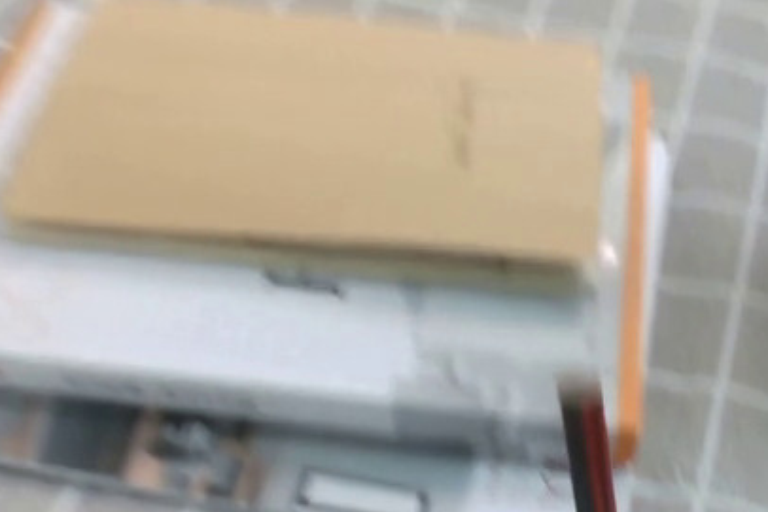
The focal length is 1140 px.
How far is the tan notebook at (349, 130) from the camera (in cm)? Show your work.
Actual span ≈ 20.7 cm
Opposite edges: (41, 114), (600, 144)
Apparent span = sqrt((600 - 41)^2 + (144 - 114)^2) = 560 px
Depth = focal length * actual span / apparent span = 1140 * 20.7 / 560 = 42.1 cm
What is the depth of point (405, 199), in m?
0.410
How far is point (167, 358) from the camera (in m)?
0.377
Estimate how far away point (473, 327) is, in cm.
39.4
